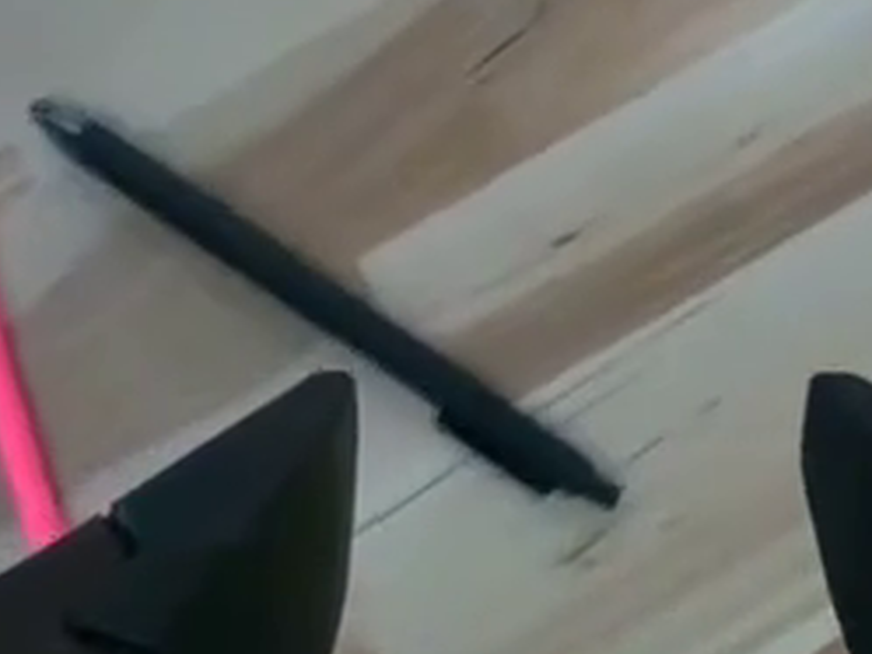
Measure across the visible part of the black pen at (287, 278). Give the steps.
Real span ≈ 14.6 cm
Edges: (44, 103), (603, 506)
Span in the image = √((603 − 44)² + (506 − 103)²) = 689 px
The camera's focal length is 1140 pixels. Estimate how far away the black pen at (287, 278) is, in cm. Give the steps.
Distance from the camera = focal length × real span / span in the image = 1140 × 14.6 / 689 = 24.2 cm
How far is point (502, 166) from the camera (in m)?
0.242
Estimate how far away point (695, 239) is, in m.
0.249
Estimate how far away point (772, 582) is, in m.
0.260
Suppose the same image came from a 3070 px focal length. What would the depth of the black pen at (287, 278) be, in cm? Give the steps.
Distance from the camera = focal length × real span / span in the image = 3070 × 14.6 / 689 = 65.1 cm
